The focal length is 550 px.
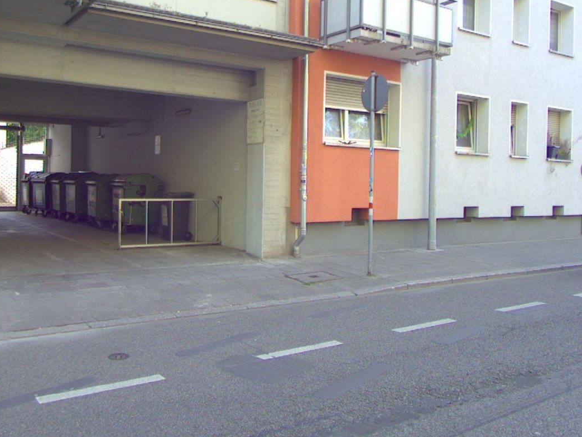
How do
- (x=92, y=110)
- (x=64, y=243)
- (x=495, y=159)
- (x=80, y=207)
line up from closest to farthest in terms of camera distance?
(x=64, y=243) < (x=92, y=110) < (x=495, y=159) < (x=80, y=207)

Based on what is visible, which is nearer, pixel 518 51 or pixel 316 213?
pixel 316 213

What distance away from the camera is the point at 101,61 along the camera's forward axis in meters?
8.52

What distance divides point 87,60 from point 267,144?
3508 millimetres

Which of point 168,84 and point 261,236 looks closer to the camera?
point 168,84

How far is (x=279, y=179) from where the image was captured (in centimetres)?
1035

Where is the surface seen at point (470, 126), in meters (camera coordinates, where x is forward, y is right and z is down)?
(14.26, 4.33, -2.20)

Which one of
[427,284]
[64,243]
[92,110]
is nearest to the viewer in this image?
[427,284]

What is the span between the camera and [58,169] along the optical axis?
17106 millimetres

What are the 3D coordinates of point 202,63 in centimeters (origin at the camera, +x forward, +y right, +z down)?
(976, -160, -270)

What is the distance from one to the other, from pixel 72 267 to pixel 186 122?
539 centimetres

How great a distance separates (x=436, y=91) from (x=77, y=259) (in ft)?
28.2

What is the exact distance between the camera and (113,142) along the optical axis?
630 inches

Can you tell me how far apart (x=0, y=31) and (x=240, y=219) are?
215 inches

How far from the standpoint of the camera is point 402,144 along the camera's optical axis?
1221cm

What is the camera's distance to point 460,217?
13.9 metres

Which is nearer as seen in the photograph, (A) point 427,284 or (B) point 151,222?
(A) point 427,284

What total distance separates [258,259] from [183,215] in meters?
3.05

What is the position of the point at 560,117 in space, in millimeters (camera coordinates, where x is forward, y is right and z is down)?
(16475, 7346, -2742)

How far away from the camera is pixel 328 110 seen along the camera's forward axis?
1136 centimetres

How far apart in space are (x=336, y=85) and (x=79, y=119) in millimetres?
8106

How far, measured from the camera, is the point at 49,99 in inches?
484

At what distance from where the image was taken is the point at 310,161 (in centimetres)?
1060
